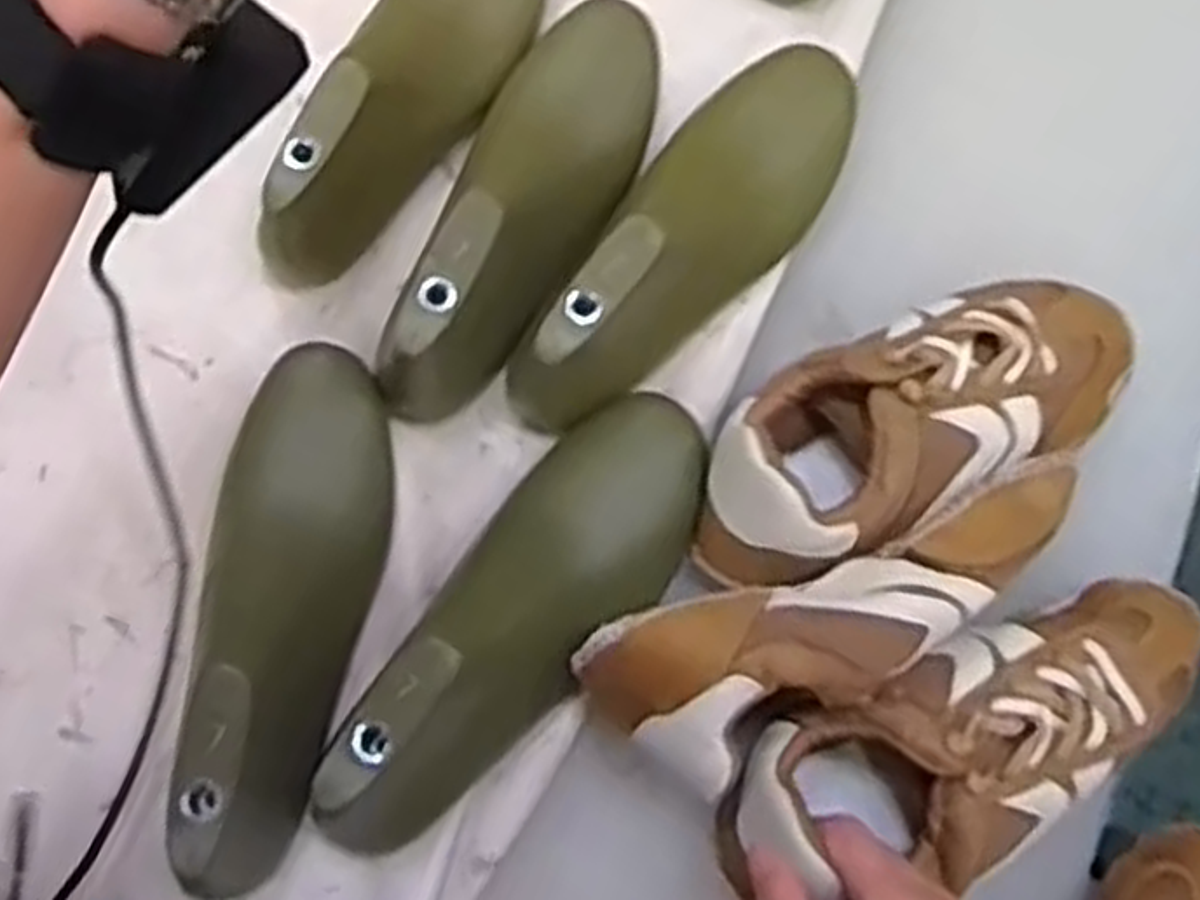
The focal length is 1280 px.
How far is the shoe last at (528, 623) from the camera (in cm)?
54.5
